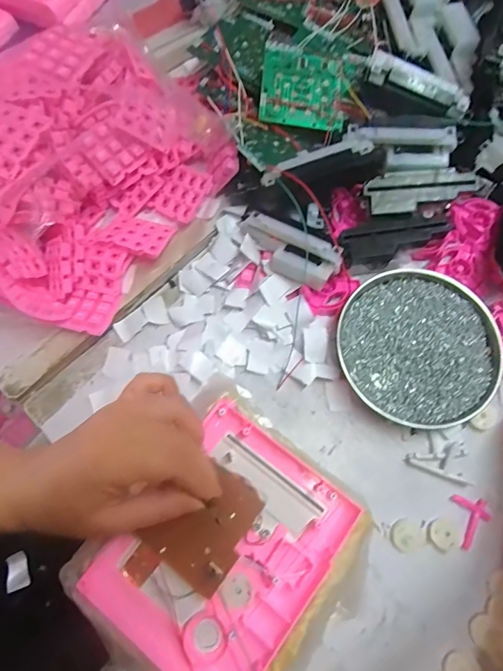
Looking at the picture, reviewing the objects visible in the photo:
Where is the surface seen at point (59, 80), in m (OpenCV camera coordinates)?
(-0.167, -0.222, 0.364)

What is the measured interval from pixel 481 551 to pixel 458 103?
0.374 meters

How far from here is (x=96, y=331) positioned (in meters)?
0.361

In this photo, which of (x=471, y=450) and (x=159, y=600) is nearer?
(x=159, y=600)

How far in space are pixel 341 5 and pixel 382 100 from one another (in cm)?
14.3

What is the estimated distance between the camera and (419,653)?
0.307 m

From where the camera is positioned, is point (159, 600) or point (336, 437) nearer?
point (159, 600)

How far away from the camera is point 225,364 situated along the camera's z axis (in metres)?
0.372

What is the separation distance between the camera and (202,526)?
30.4 centimetres

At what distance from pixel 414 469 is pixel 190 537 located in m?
0.188

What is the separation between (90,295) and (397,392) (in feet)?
0.922

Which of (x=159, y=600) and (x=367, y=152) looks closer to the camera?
(x=159, y=600)

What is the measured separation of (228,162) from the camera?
379mm

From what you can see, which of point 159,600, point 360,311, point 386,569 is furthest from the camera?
point 360,311

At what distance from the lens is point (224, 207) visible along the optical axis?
411mm

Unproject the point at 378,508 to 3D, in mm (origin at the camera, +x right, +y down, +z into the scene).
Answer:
(103, 140, 339)

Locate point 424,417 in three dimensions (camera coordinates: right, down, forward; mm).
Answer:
(142, 68, 345)

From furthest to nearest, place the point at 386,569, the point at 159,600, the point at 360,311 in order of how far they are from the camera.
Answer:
the point at 360,311 > the point at 386,569 > the point at 159,600

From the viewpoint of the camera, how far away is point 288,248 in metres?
0.376

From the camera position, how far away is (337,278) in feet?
1.254

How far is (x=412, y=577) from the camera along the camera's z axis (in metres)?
0.326

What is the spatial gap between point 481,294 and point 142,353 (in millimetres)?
314

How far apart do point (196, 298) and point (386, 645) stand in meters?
0.318
